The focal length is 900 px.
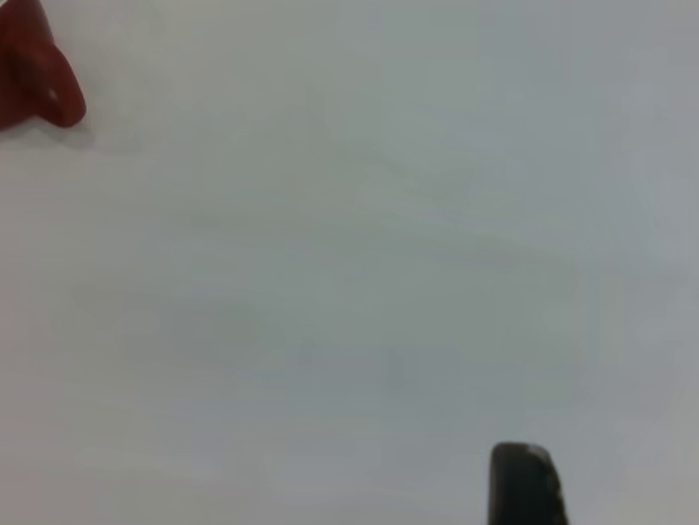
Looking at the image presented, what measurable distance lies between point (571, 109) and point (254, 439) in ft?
1.018

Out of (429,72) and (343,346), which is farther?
(429,72)

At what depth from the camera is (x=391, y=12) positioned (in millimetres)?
648

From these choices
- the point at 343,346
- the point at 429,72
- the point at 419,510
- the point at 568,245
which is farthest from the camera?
the point at 429,72

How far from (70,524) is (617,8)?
506 mm

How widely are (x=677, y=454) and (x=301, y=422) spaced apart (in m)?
0.203

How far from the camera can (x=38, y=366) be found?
493 mm

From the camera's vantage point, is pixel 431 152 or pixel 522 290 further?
pixel 431 152

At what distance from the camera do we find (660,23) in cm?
65.9

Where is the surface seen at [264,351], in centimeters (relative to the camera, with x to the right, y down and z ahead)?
(-4.7, 4.9, 50.5)

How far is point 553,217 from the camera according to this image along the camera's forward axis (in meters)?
0.565

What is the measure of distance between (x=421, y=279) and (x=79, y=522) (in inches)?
8.89

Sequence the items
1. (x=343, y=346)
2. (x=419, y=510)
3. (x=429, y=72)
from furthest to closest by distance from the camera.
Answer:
(x=429, y=72)
(x=343, y=346)
(x=419, y=510)

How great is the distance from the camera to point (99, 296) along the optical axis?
1.694 ft

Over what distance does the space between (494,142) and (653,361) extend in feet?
0.572

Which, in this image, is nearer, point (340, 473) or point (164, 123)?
point (340, 473)

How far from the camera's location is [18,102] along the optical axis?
0.554m

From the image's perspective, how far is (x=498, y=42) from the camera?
0.639 metres

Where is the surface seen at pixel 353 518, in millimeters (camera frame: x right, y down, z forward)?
(2, 129, 460)

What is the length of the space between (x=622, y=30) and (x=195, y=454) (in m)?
0.424

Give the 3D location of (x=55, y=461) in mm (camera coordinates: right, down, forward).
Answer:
(-148, 101, 467)

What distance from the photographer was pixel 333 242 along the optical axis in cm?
54.5

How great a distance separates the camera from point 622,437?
1.611 ft
